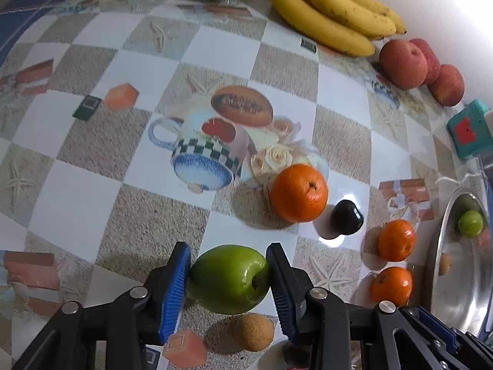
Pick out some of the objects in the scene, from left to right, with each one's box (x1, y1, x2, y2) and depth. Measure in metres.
orange fruit: [270, 164, 329, 223]; 0.140 m
orange fruit: [370, 267, 413, 306]; 0.134 m
orange fruit: [377, 219, 416, 262]; 0.148 m
red peach: [379, 40, 428, 89]; 0.206 m

